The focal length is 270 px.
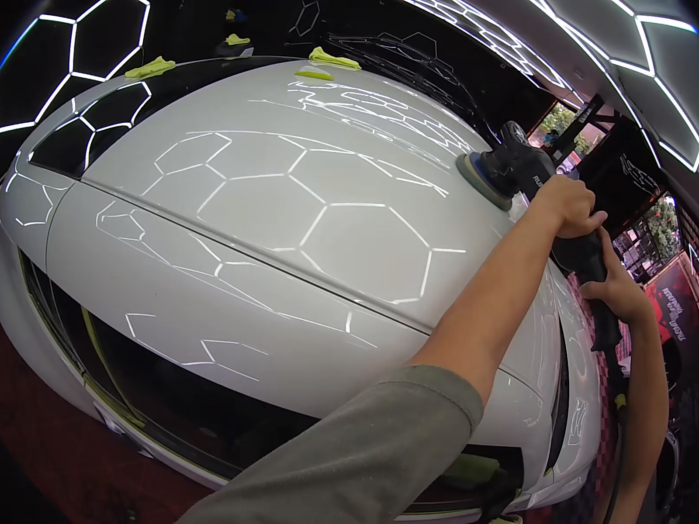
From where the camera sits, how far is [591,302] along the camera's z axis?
0.246 meters

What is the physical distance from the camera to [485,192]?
15.98 inches

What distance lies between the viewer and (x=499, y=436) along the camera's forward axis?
9.57 inches

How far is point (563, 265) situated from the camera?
301 millimetres

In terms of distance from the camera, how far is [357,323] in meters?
0.266

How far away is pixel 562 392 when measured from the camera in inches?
29.73

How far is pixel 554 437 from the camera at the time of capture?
1.985 feet

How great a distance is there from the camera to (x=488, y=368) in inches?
5.77

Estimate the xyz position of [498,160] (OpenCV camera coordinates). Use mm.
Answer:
(255, -180, 390)

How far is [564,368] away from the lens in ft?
2.826

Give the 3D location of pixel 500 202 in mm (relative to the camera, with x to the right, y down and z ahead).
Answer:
(267, -109, 415)
